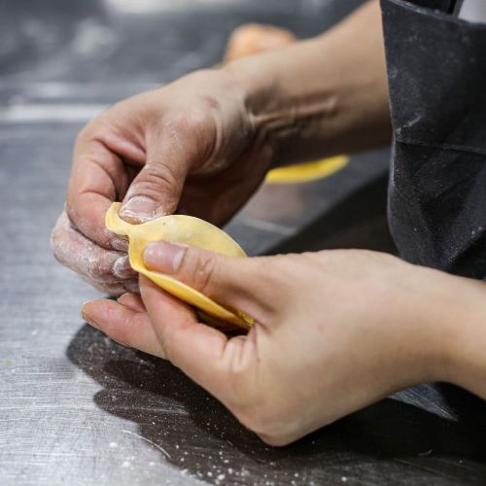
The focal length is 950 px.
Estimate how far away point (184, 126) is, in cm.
45.2
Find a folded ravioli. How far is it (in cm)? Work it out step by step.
Pixel: (187, 237)
Opposite edges: (115, 202), (251, 325)
Size in the image = √((251 - 115)² + (325 - 202)²) = 183 px
True size ≈ 7.5 cm
Depth = focal length × true size / size in the image = 950 × 7.5 / 183 = 38.9 cm
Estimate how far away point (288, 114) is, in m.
0.521
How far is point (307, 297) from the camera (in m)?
0.354
